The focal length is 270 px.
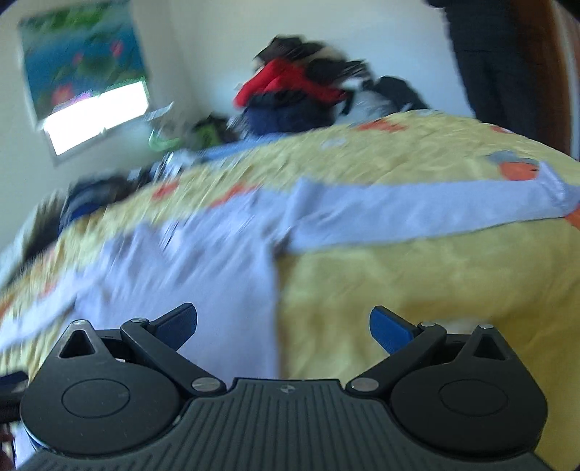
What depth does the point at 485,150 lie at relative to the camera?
0.33 m

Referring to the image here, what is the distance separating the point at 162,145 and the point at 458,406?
235.3 centimetres

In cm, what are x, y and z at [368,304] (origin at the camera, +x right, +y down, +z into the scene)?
(5.8, 4.4, 18.0)

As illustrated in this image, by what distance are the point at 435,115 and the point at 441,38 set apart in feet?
4.74

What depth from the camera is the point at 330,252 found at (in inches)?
9.58

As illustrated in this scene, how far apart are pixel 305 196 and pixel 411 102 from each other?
1.68 metres

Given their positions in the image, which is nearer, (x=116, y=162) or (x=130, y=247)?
(x=130, y=247)

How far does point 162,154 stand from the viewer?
83.03 inches

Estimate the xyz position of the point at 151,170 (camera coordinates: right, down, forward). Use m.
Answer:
(-0.637, -0.341, 1.141)

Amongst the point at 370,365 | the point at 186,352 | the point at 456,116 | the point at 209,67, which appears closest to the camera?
the point at 370,365

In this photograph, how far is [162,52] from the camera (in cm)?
210.6

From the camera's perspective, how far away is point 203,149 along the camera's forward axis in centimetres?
221.8

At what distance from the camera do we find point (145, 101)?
2111 mm

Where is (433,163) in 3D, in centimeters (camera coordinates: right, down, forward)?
(21.4, -11.6, 34.0)

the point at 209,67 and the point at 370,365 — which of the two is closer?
the point at 370,365

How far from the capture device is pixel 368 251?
0.23 metres

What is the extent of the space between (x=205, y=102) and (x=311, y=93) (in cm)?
161.2

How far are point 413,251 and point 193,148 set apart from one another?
7.353ft

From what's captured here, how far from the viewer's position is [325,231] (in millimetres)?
255

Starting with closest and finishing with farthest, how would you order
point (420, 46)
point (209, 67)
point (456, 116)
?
point (456, 116)
point (420, 46)
point (209, 67)

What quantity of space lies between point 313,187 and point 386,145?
0.25m

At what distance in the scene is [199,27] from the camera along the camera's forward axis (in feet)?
6.56
